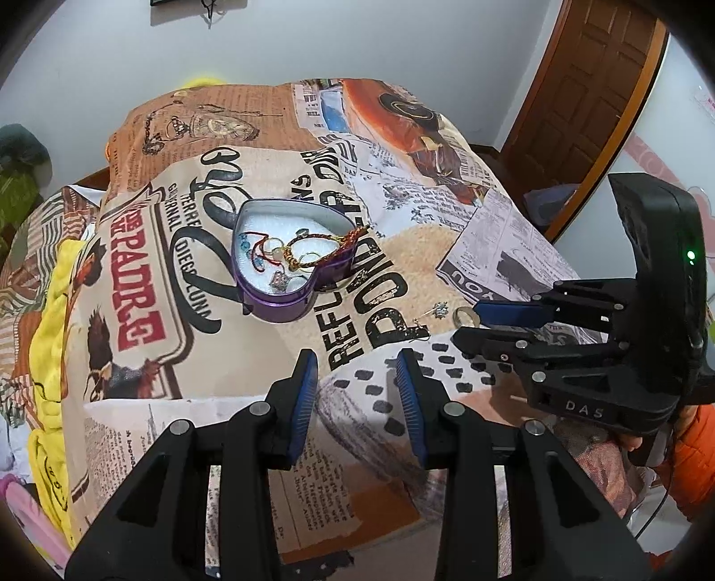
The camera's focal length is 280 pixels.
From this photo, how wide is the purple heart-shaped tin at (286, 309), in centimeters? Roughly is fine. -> 9 cm
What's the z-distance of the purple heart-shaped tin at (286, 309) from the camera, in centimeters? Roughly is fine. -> 18 cm
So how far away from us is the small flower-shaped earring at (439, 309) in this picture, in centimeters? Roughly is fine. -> 18 cm
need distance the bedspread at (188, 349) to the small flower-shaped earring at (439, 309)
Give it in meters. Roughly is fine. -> 0.17 m
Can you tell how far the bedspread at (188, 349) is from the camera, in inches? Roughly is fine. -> 6 in
